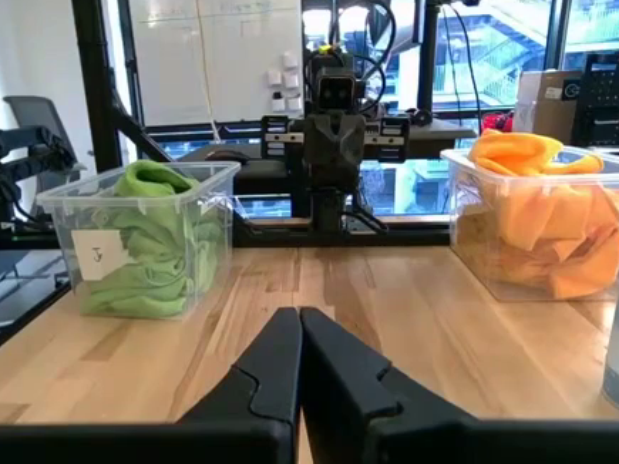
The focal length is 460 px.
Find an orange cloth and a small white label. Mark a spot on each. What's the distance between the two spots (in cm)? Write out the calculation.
Orange cloth: at (561, 235), depth ≈ 49.2 cm
Small white label: at (103, 256), depth ≈ 54.7 cm
Difference in the image plane ≈ 50.9 cm
Depth difference = 54.7 - 49.2 = 5.5 cm
Total distance = √(difference in the image plane² + depth difference²) = √(50.9² + 5.5²) = 51.2 cm
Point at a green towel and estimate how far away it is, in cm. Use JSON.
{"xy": [172, 239], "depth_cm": 52.5}
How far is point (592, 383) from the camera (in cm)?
38.7
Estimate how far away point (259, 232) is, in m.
0.778
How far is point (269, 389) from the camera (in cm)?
6.7
